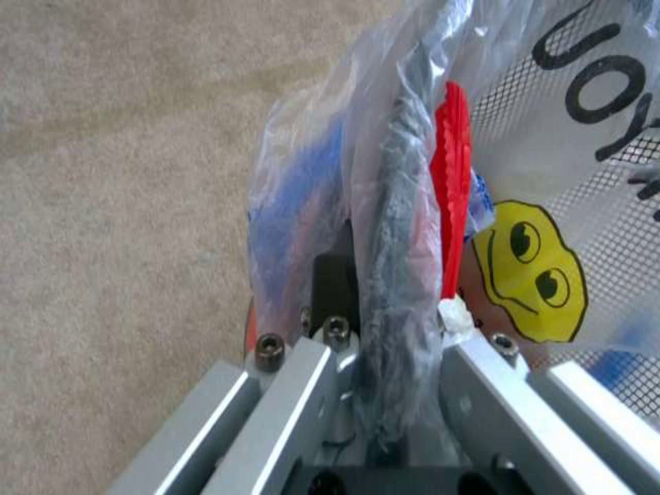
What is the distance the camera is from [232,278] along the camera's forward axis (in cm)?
50.1

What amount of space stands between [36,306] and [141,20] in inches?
17.84

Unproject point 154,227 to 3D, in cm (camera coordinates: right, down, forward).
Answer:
(-25.8, -1.8, 49.6)

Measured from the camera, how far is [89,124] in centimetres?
52.8

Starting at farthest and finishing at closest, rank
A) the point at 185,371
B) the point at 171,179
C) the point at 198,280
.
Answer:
the point at 171,179 → the point at 198,280 → the point at 185,371

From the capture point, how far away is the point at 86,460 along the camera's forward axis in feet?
1.199

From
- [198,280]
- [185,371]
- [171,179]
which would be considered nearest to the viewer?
[185,371]

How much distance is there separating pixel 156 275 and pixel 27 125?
26.4cm

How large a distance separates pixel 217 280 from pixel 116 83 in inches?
12.97

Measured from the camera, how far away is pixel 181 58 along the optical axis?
646 millimetres

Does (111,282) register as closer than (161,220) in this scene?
Yes

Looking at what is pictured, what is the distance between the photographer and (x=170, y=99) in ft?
1.966

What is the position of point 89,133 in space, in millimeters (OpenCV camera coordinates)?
(-374, -127, 522)

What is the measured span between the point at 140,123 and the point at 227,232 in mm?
209

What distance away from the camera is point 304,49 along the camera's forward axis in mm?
779

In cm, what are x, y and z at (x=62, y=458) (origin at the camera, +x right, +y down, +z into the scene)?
(-28.8, 17.5, 36.0)

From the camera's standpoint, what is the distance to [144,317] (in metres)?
0.443

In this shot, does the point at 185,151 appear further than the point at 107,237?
Yes

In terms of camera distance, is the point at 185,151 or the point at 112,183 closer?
the point at 112,183

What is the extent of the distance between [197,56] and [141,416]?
1.661 ft

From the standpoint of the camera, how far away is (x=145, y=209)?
1.649 feet

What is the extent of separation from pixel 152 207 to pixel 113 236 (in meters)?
0.061

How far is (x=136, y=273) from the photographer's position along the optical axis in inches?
18.15
